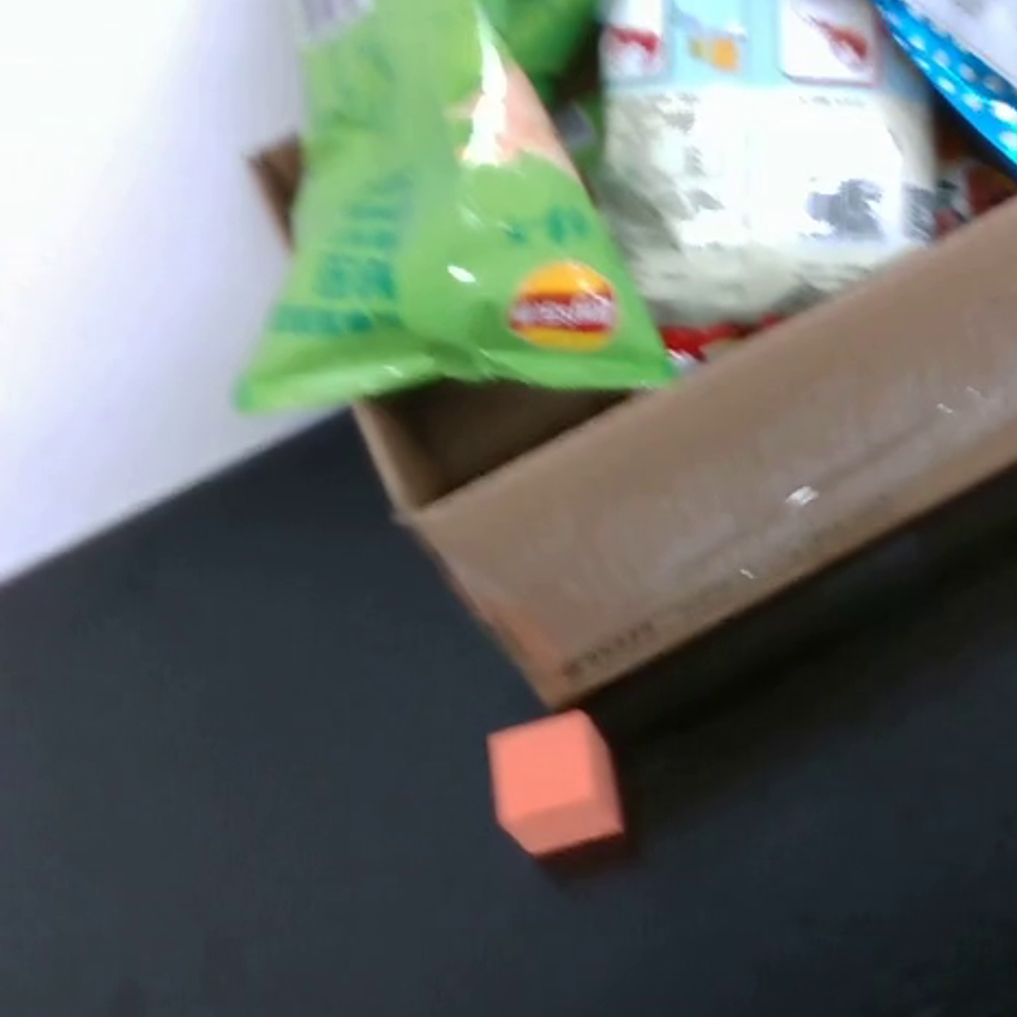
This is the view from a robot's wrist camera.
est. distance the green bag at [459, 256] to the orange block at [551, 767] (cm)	19
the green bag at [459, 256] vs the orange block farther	orange block
